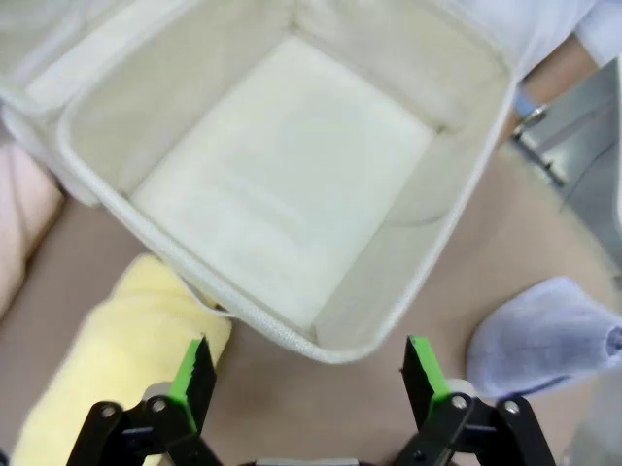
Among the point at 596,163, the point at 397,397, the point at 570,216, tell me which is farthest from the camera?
the point at 570,216

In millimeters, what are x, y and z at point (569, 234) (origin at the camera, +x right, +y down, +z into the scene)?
(339, -9, 375)

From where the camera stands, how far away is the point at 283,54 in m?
0.34

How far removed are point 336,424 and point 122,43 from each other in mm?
454

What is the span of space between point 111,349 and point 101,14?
38.7 cm

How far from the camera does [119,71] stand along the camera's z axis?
6.97 inches

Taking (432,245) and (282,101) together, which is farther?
(282,101)

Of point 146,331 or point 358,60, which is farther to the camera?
point 358,60

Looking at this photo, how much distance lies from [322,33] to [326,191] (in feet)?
0.57

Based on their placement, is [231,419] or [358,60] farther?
[358,60]

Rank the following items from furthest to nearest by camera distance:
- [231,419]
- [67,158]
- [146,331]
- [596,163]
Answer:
[596,163] → [231,419] → [146,331] → [67,158]

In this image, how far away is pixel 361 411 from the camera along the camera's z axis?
0.930 ft

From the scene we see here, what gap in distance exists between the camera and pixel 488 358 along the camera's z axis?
0.26m

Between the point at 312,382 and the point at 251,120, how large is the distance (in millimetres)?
245

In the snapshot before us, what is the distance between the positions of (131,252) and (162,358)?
120 millimetres

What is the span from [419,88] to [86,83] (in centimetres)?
29.4

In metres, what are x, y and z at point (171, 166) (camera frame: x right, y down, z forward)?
(-0.126, -0.067, 0.296)

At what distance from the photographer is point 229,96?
0.32 m

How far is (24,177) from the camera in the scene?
21.6 cm

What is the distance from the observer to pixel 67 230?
0.888ft

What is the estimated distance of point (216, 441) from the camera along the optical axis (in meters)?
0.26

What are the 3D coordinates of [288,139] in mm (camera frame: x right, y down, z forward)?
(-22, -97, 324)

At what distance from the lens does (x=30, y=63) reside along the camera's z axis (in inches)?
10.48
